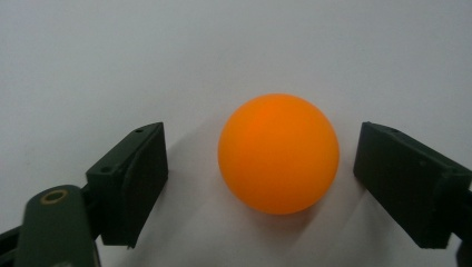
Can I get the width of the orange ball? Roughly is fine.
The real width of the orange ball is roughly 0.04 m.

Tell me how far into the scene the orange ball sits, measured from the camera. Roughly is fine.
The camera depth at the orange ball is 0.07 m.

